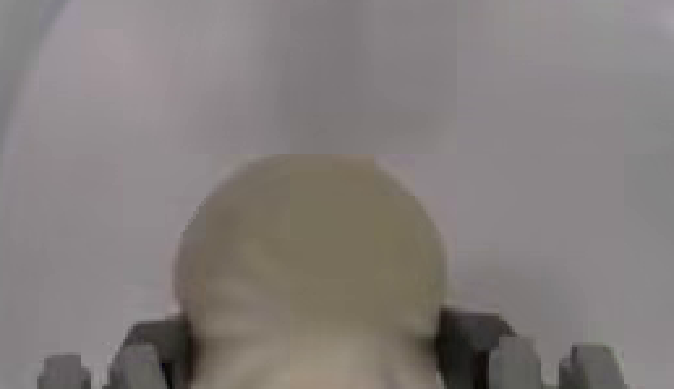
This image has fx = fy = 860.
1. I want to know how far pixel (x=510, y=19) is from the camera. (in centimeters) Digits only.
29.9
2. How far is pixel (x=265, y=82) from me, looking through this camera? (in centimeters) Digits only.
29.0
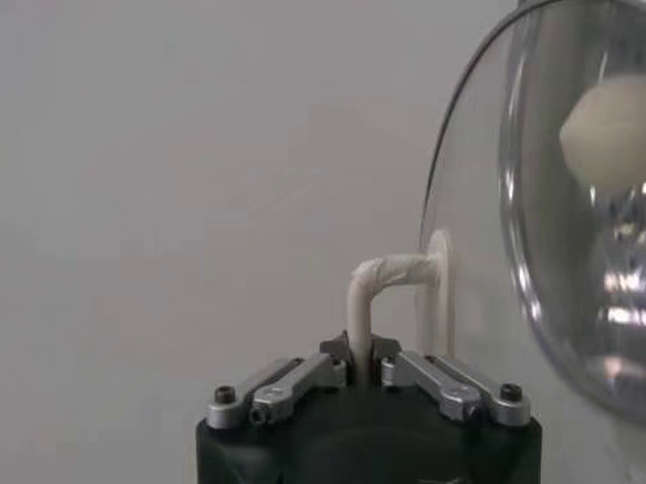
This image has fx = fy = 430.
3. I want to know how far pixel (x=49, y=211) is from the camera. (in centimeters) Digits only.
50.0
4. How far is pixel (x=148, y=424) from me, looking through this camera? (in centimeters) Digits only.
50.0
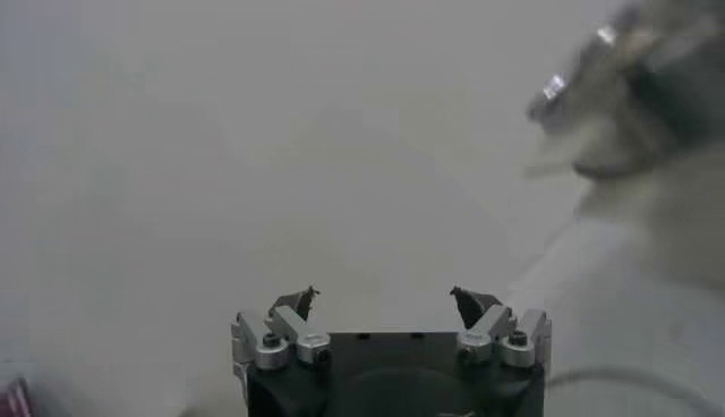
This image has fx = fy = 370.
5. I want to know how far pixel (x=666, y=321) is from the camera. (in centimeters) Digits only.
35.5
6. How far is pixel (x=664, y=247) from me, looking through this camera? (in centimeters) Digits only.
31.7
